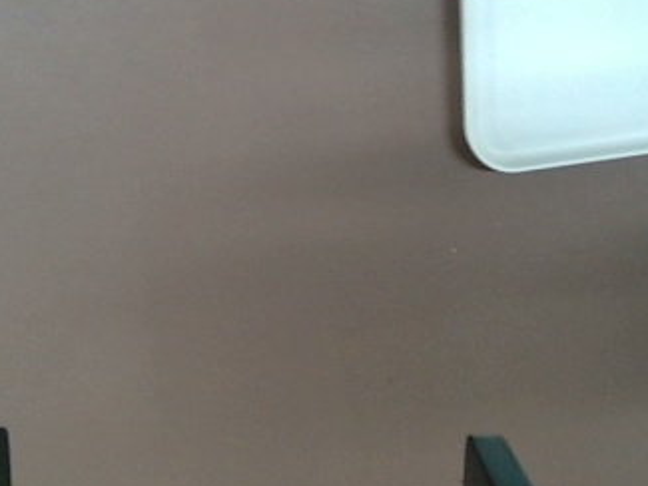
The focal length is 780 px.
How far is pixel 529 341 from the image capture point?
22.34 inches

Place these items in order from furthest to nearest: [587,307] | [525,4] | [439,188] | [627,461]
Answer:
[627,461], [587,307], [439,188], [525,4]

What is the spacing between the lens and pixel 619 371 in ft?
1.944

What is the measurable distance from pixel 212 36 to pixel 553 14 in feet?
0.705

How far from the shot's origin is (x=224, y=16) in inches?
17.60

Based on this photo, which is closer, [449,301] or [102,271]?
[102,271]

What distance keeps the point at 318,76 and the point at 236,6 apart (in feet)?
0.214

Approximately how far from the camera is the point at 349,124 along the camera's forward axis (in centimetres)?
48.5

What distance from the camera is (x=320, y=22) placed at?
460 millimetres

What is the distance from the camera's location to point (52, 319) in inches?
19.26

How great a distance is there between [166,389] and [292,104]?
208 millimetres

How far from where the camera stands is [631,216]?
1.802ft

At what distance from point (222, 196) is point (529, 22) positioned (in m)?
0.222

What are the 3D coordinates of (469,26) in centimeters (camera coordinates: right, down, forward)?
(9.0, -13.5, 47.6)

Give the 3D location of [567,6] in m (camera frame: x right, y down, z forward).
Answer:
(0.153, -0.150, 0.485)

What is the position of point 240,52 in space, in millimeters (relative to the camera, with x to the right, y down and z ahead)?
(-51, -115, 456)

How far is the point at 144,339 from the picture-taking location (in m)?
0.507

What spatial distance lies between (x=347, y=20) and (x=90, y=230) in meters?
0.204

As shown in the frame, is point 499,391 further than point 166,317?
Yes

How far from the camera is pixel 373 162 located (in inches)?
19.57

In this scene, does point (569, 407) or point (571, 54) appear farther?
point (569, 407)

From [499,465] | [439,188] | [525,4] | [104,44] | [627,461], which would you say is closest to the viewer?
[499,465]

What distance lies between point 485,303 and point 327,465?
162mm
